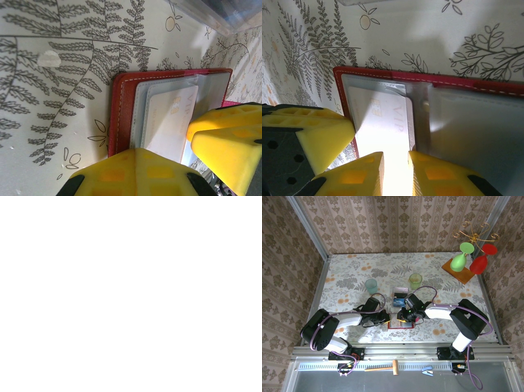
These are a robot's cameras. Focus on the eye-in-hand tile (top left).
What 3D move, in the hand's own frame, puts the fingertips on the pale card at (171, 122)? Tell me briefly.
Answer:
Approximately 26 mm right, 7 mm up and 25 mm forward.
